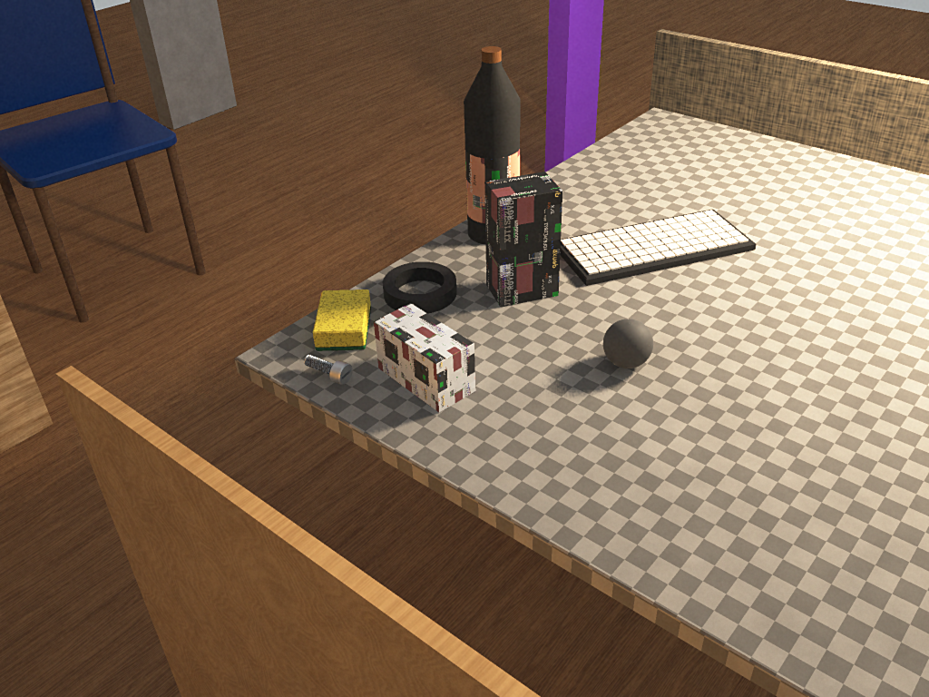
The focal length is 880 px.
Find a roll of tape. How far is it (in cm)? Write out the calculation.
Pixel: (418, 274)
Edge pixels: (383, 287), (455, 287)
Span in the image = 455 - 383 = 72 px
Real span ≈ 11.0 cm
Depth = focal length * real span / span in the image = 880 * 11.0 / 72 = 134.4 cm
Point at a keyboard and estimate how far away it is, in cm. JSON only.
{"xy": [652, 246], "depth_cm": 141.5}
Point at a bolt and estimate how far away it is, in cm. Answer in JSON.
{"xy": [335, 369], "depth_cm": 116.2}
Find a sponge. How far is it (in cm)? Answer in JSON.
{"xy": [342, 320], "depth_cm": 124.2}
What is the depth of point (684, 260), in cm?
139.0
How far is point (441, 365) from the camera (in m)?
1.09
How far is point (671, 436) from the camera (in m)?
1.08
